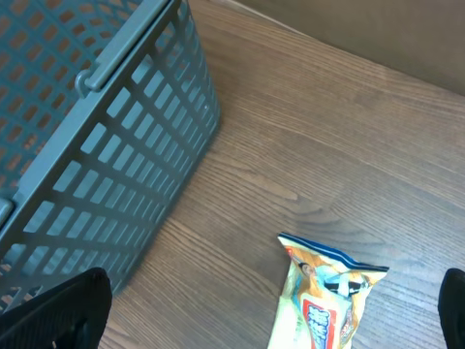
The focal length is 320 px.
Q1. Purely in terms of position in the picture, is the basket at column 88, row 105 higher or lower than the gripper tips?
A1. higher

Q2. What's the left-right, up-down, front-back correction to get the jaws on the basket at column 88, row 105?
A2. 12.7 centimetres to the left, 1.9 centimetres up, 14.8 centimetres forward

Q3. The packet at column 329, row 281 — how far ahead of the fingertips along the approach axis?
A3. 19.4 centimetres

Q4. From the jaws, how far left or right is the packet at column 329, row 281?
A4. 6.9 centimetres to the right

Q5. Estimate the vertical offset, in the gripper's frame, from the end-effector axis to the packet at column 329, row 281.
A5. 19.1 centimetres down

